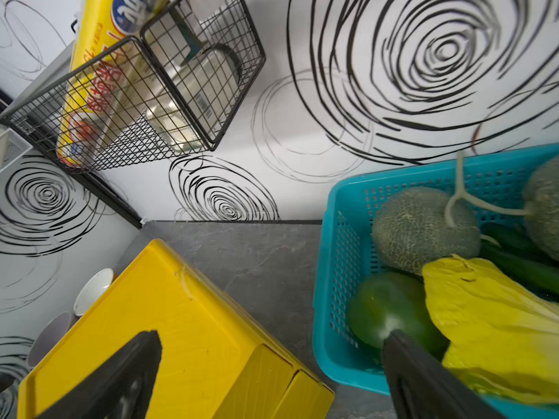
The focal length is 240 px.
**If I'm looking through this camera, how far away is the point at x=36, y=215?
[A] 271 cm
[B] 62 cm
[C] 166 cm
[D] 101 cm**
[B]

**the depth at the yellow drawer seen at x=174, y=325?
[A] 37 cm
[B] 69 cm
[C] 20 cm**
[C]

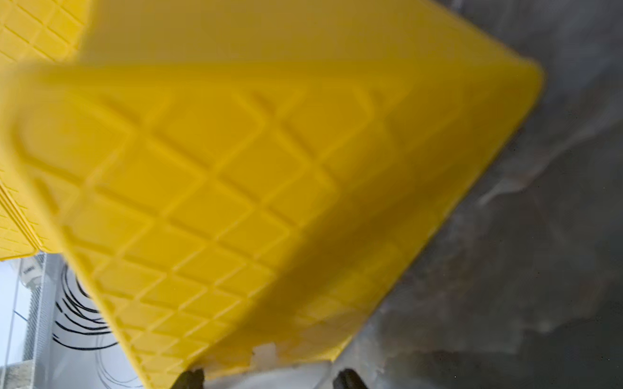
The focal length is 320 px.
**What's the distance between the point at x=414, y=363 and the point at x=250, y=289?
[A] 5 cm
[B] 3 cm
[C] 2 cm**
[A]

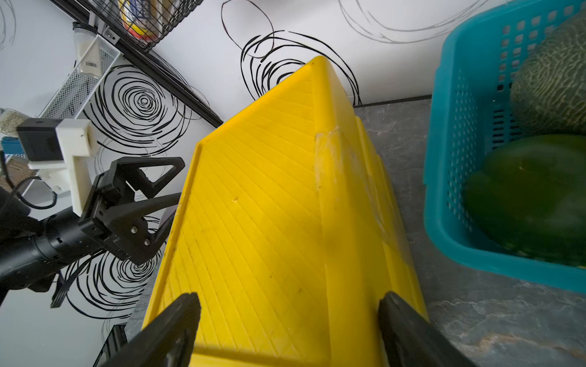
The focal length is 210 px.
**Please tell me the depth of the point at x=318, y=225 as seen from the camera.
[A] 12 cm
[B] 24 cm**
[A]

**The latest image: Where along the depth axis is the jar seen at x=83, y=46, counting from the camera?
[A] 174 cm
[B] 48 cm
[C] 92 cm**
[B]

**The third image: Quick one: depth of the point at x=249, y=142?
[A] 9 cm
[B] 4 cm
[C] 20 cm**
[C]

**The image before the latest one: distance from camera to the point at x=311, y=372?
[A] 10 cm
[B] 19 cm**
[A]

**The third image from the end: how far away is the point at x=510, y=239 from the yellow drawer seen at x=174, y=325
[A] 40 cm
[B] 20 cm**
[A]

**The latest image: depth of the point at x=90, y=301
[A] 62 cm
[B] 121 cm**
[A]

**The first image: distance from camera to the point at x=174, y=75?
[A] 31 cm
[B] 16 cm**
[B]

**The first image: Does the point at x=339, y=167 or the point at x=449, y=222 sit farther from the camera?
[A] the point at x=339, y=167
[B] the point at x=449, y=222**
[A]

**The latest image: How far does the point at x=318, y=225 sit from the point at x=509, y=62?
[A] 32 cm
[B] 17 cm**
[A]

